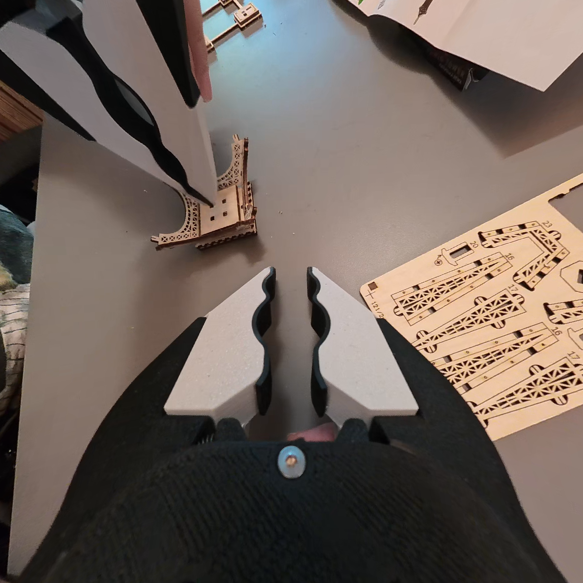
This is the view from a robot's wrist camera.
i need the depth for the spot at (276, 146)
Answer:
20.1 cm
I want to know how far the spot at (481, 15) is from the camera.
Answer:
14.6 cm
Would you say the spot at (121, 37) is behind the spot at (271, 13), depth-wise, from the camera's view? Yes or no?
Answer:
No
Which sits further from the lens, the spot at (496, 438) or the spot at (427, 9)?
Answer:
The spot at (427, 9)
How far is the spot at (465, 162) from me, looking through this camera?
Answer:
15.4 cm
